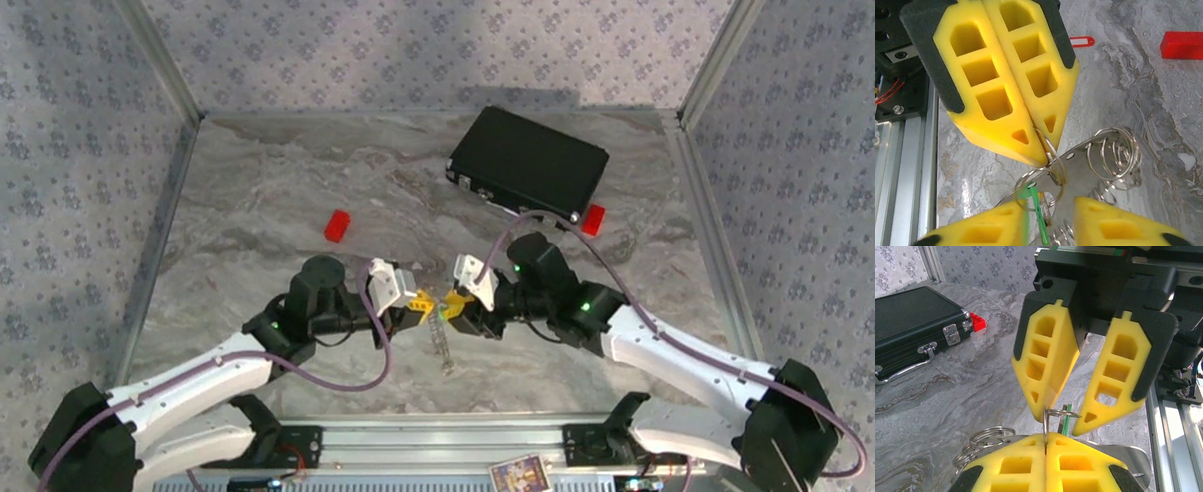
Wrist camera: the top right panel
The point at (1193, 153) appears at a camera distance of 10.6 inches.
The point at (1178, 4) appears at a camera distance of 16.8 inches.
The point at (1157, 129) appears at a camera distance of 11.5 inches.
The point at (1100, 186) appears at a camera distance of 10.0 inches.
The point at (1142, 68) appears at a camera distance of 13.7 inches.
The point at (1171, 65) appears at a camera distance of 13.6 inches.
